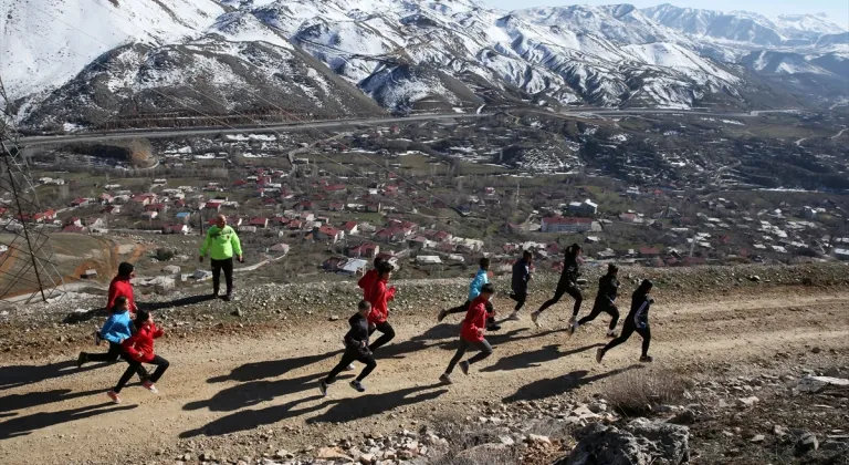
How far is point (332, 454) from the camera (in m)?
5.836
